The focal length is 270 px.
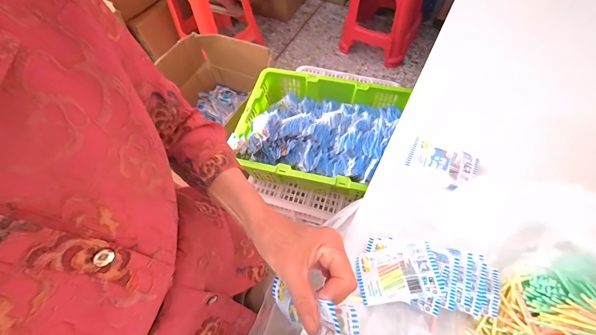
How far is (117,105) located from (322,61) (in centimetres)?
142.2

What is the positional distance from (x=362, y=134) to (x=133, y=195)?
23.51 inches

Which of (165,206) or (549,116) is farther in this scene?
(549,116)

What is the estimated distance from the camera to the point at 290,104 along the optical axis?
867mm

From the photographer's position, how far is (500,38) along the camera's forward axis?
1519 millimetres

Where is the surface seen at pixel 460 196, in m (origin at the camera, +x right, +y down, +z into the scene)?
(0.254, 0.045, 0.425)

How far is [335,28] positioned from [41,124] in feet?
5.62

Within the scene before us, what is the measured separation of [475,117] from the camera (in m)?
1.79

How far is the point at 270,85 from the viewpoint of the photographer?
884 mm

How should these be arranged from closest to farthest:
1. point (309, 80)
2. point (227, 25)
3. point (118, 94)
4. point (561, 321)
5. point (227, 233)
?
point (118, 94) → point (561, 321) → point (227, 233) → point (309, 80) → point (227, 25)

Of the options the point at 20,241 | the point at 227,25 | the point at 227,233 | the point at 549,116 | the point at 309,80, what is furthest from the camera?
the point at 227,25

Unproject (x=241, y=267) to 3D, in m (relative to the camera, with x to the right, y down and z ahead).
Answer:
(-0.097, 0.173, 0.472)

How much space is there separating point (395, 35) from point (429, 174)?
113.7 cm

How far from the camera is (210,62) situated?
1.17 meters

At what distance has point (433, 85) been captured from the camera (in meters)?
2.07

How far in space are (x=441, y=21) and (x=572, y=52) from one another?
0.73 meters

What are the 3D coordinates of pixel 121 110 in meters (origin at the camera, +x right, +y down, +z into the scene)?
(-0.144, -0.046, 0.221)

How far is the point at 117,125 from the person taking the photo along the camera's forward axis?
222 millimetres

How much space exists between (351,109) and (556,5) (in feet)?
3.43

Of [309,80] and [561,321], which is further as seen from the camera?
[309,80]

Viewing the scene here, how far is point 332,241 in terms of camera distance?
25.9 cm

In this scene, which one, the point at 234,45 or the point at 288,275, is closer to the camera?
the point at 288,275

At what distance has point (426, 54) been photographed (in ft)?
5.06
